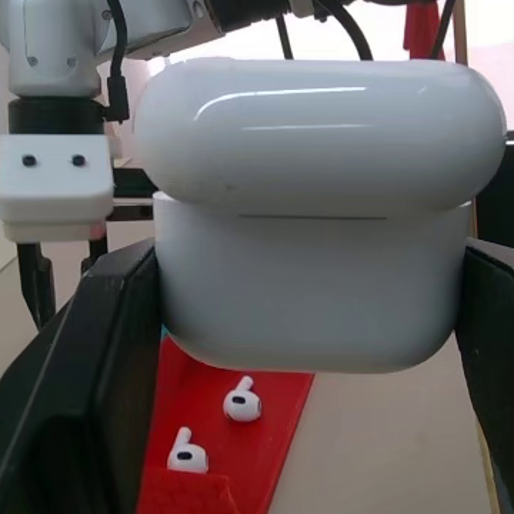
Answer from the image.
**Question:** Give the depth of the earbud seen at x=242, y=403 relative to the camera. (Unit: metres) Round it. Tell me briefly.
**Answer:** The distance from the camera to the earbud seen at x=242, y=403 is 0.26 m.

